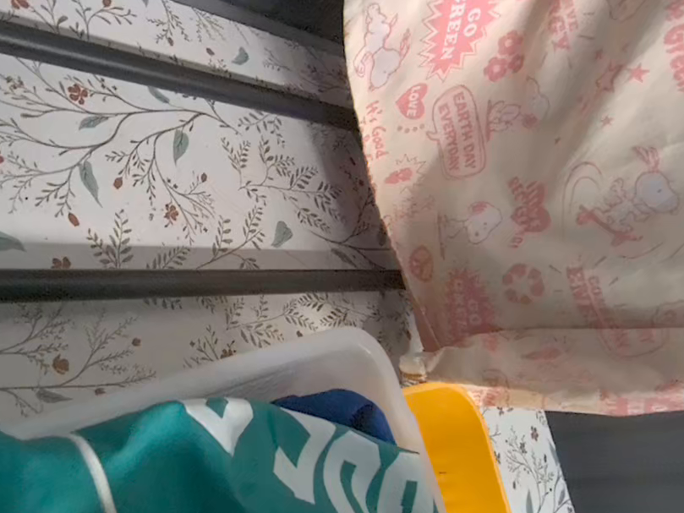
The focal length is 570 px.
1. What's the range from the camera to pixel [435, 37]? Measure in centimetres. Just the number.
51.2
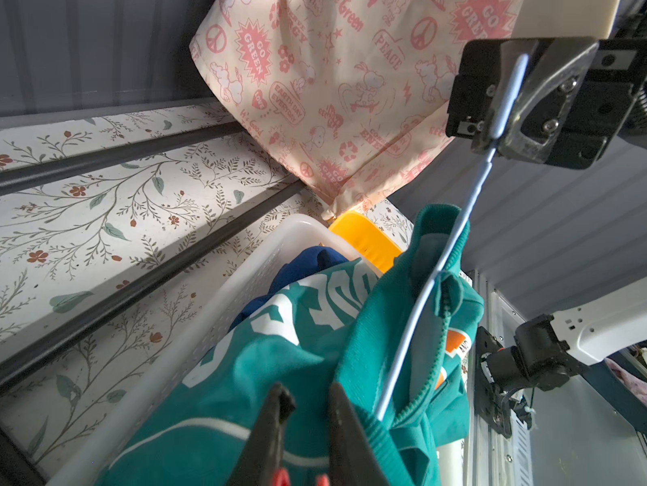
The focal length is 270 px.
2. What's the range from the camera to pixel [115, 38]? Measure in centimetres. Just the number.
36.6
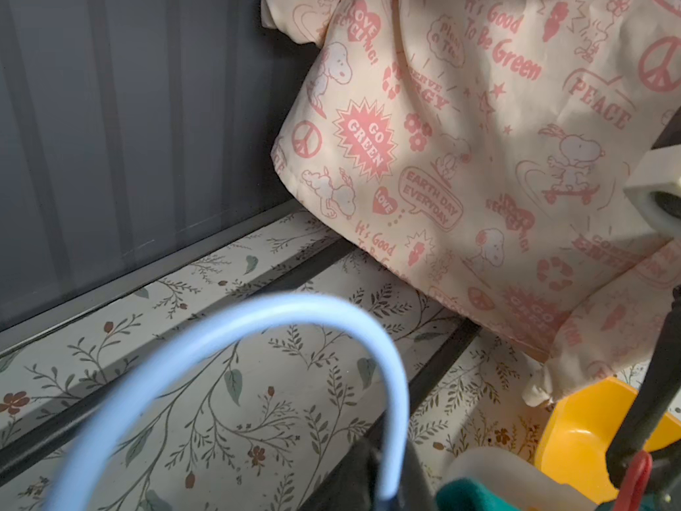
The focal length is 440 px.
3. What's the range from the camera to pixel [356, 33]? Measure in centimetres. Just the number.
36.1
